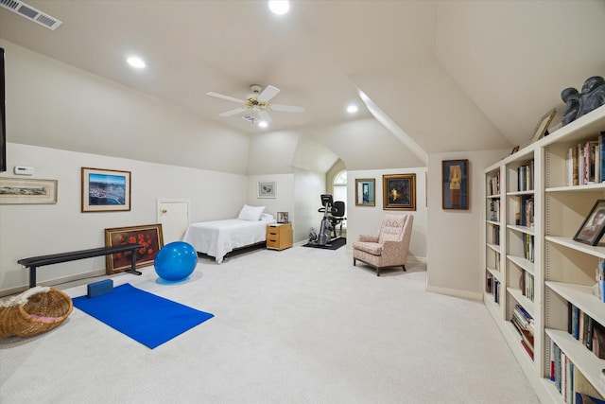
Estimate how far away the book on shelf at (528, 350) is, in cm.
185.0
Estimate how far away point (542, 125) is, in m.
1.908
